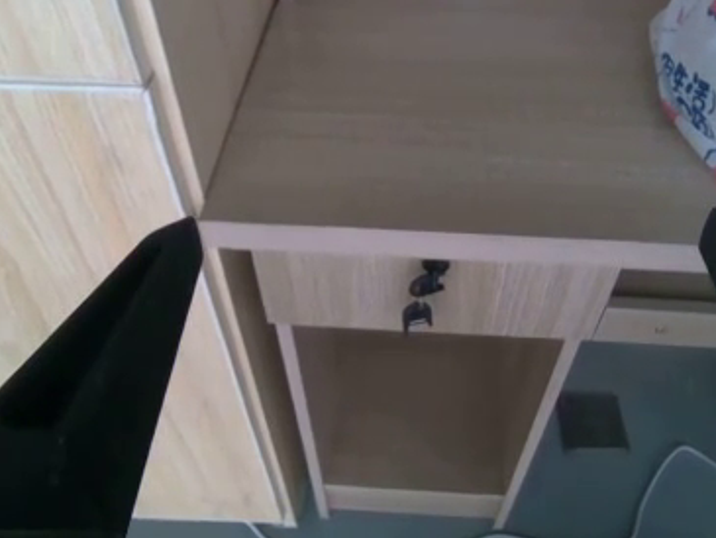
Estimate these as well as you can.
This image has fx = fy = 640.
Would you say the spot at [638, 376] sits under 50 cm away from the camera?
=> nope
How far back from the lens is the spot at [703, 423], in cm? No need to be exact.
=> about 111 cm
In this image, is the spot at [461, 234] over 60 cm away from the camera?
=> nope
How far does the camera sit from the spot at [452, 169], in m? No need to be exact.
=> about 0.51 m
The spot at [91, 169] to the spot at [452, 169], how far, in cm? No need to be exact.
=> about 27 cm
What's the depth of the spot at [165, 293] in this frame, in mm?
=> about 113 mm
